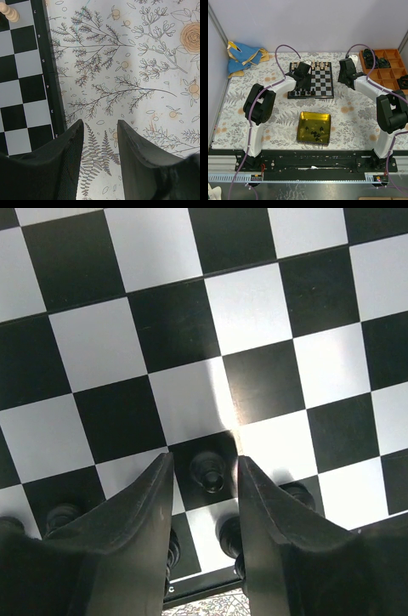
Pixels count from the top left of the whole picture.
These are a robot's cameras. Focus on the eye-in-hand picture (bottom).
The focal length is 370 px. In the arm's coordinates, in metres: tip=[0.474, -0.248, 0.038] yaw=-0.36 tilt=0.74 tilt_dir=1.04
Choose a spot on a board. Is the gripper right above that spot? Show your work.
Board: at (104, 336)
Spot straight below the gripper: (204, 455)
Gap right in the picture ~ -0.040 m
Gap up in the picture ~ 0.050 m
Picture right, in the arm's axes = (cos(yaw), sin(yaw)) = (cos(-0.36), sin(-0.36)) = (0.936, -0.352)
Picture up, in the arm's axes = (-sin(yaw), cos(yaw)) = (0.352, 0.936)
Move = gap right * picture right + gap up * picture up = -0.040 * (0.936, -0.352) + 0.050 * (0.352, 0.936) = (-0.020, 0.061) m
Goal = tip + move = (0.474, -0.248) + (-0.020, 0.061) = (0.454, -0.187) m
Length of the move = sqrt((-0.020)**2 + 0.061**2) = 0.064 m
Lined up (within 0.02 m)? 0.064 >= 0.02, so no
